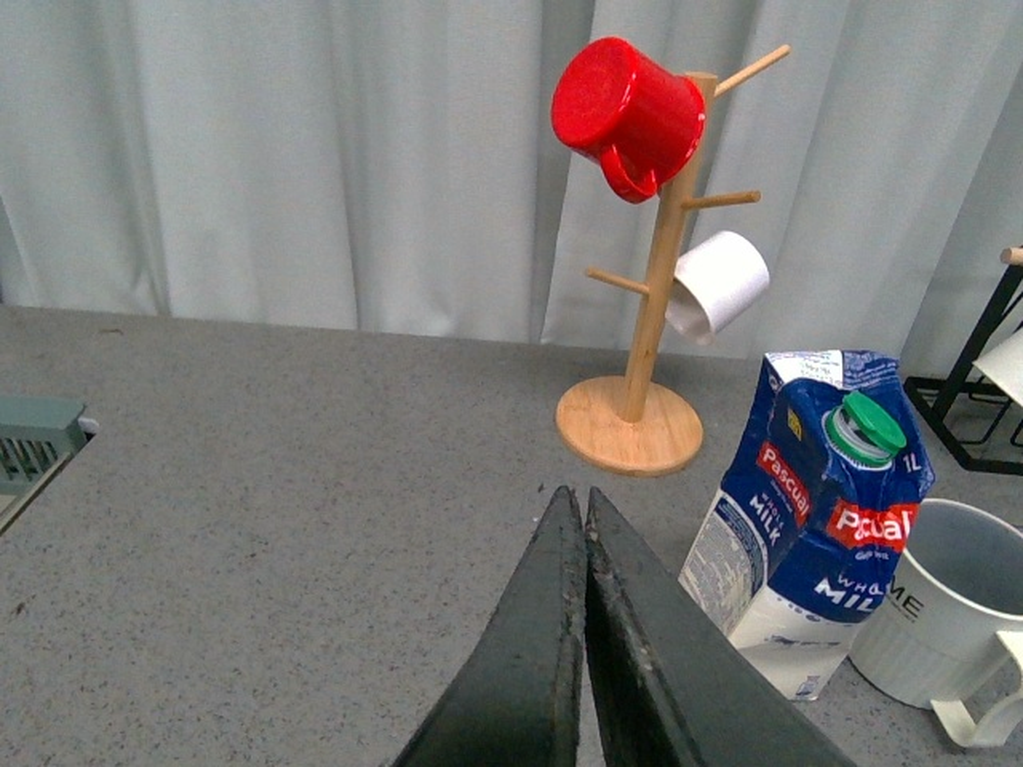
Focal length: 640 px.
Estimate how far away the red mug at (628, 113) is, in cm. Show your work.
Actual span ≈ 9.1 cm
Edge pixels: (573, 61), (683, 165)
Span in pixels = sqrt((683 - 573)^2 + (165 - 61)^2) = 151 px
Depth = focal length * actual span / span in pixels = 640 * 9.1 / 151 = 38.6 cm
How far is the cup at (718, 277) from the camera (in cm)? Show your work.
Actual span ≈ 9.2 cm
Edge pixels: (672, 324), (751, 245)
Span in pixels = sqrt((751 - 672)^2 + (324 - 245)^2) = 112 px
Depth = focal length * actual span / span in pixels = 640 * 9.2 / 112 = 52.6 cm
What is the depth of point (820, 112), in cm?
55.2
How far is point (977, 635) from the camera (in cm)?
32.3
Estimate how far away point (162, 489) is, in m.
0.478
